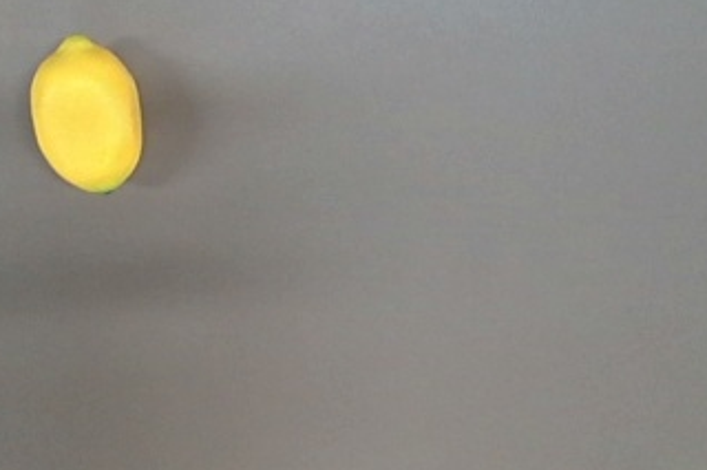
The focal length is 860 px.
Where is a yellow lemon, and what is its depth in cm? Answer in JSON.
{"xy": [82, 84], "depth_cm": 47.1}
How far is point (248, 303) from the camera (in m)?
0.56
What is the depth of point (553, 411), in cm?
58.2
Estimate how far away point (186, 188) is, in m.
0.54
